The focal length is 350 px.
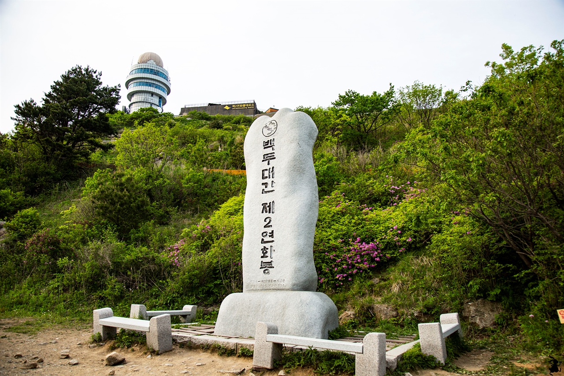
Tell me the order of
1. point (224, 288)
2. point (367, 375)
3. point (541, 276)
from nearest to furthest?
point (367, 375)
point (541, 276)
point (224, 288)

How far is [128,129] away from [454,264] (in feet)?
51.4

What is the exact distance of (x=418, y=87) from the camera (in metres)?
18.2

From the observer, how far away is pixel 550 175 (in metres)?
4.56

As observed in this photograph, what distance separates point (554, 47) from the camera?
4520mm

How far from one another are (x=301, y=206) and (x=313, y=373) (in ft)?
7.75

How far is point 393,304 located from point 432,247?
1331 millimetres

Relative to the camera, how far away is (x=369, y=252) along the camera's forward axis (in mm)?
7625

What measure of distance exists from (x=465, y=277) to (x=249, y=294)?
368 cm

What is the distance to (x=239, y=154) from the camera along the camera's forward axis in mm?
18750

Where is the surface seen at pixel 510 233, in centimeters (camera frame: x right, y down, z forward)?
(327, 65, 508)

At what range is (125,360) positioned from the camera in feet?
13.9

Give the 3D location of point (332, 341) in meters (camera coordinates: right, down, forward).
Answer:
(0.48, 1.45, 3.34)

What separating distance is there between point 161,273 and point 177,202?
5376mm

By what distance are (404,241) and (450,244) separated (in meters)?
1.40

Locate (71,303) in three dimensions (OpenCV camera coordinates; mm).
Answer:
(-4946, 2714, 8344)

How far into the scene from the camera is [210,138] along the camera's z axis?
2547cm

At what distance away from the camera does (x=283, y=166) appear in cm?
564

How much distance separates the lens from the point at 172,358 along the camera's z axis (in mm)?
4215

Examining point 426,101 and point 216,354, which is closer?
point 216,354

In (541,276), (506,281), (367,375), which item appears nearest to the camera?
(367,375)

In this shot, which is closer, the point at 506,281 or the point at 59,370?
the point at 59,370
